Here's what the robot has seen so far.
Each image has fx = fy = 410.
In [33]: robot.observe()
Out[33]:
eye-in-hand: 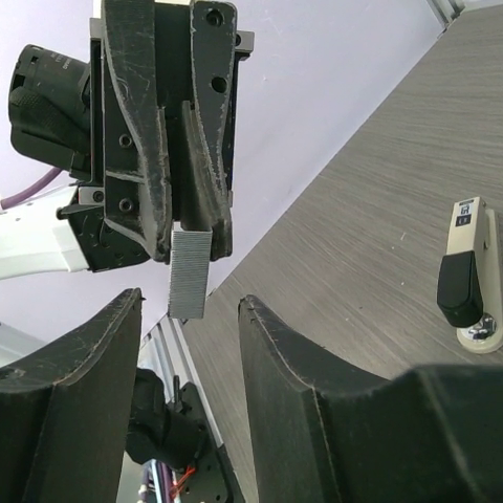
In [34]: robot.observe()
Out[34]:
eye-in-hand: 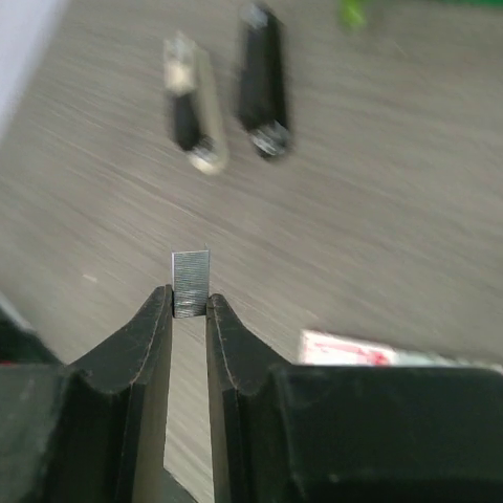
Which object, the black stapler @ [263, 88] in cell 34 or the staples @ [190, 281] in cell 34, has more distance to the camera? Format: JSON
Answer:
{"result": "black stapler"}
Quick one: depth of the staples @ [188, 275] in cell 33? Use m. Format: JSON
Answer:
{"result_m": 0.134}
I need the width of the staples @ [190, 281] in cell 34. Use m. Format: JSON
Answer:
{"result_m": 0.013}
